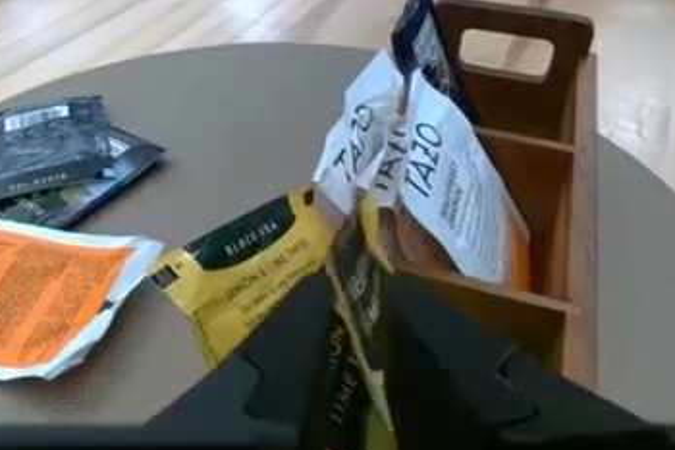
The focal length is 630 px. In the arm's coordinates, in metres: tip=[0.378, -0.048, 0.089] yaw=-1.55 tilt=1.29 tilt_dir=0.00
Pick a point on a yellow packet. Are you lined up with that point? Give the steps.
Yellow packet: at (357, 394)
Where the gripper would land, going straight down: (348, 363)
Offset right in the picture ≈ 0.002 m
Offset up in the picture ≈ -0.005 m
Picture right, in the arm's axes = (cos(yaw), sin(yaw)) = (cos(-1.55), sin(-1.55)) = (0.021, -1.000)
Picture up, in the arm's axes = (-sin(yaw), cos(yaw)) = (1.000, 0.021)
Move = offset right × picture right + offset up × picture up = 0.002 × (0.021, -1.000) + (-0.005) × (1.000, 0.021) = (-0.005, -0.002) m
Target = tip + move = (0.378, -0.048) + (-0.005, -0.002) = (0.373, -0.050) m
Distance to move = √((-0.005)² + (-0.002)²) = 0.005 m
Lined up (within 0.02 m)? 0.005 < 0.02, so yes
